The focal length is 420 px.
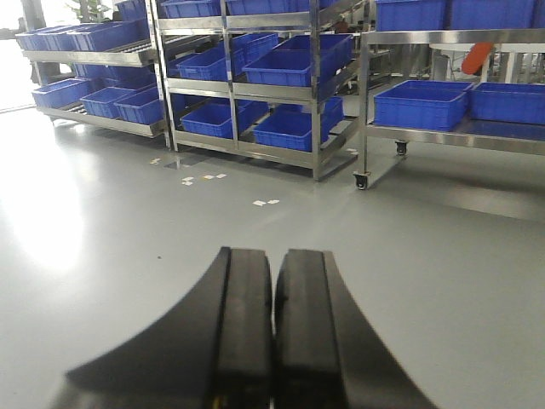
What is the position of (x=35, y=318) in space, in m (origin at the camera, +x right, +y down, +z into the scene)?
(-0.796, 0.466, 1.488)

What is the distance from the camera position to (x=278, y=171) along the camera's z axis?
266.7cm

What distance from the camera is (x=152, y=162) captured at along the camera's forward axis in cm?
297.6

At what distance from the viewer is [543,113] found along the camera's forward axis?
83.23 inches

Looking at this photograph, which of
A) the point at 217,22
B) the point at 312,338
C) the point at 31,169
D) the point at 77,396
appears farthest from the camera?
the point at 31,169

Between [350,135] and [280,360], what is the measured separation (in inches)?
106.88

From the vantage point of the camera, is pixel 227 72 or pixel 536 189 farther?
pixel 227 72

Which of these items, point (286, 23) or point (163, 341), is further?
point (286, 23)

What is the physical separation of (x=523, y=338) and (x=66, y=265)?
169.7cm

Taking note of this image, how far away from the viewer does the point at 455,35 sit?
1.88 m

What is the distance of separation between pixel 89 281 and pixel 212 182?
103.9 cm

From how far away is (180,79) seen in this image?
9.426 ft

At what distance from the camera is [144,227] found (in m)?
2.06

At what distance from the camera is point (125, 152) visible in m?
3.23

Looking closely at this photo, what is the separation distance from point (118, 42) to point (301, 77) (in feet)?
5.81

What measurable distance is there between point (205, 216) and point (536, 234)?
149.9cm

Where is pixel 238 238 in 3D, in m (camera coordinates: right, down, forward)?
(-0.112, 0.242, 1.924)

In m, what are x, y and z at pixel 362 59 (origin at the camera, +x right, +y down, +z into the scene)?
(0.500, -0.632, 2.114)

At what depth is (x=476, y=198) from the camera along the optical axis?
85.57 inches

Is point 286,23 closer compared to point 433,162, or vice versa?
point 286,23

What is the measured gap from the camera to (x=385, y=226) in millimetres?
1955

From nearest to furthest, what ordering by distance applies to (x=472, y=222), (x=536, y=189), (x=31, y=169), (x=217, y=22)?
(x=472, y=222) < (x=536, y=189) < (x=217, y=22) < (x=31, y=169)

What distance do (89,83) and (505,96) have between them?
3.45 m
